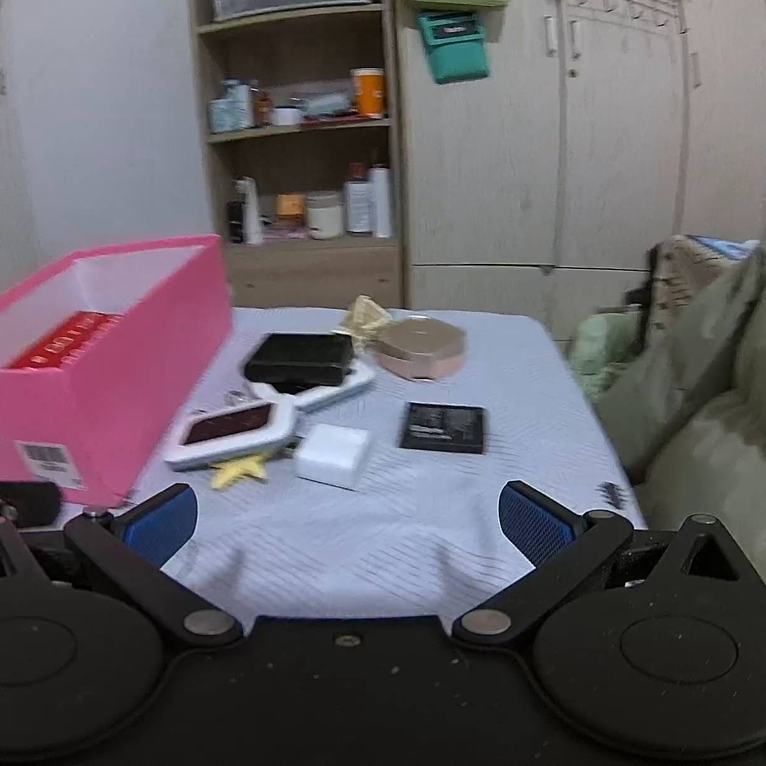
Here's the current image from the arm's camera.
> If you set the black battery next to the beige round box seen at (x=422, y=343) on a table, which would be smaller?
The black battery
> To be placed on the pale striped cloth seen at (x=409, y=533), does the black case seen at (x=298, y=360) have to go down or up in the frame?
Down
> Is the white cube charger too big across to fit between gripper fingers set to 0.08 metres? Write 1 for yes and 0 for no.
0
> Seen in the photo, is the open pink box seen at (x=55, y=406) positioned left or right of the white cube charger?
Left
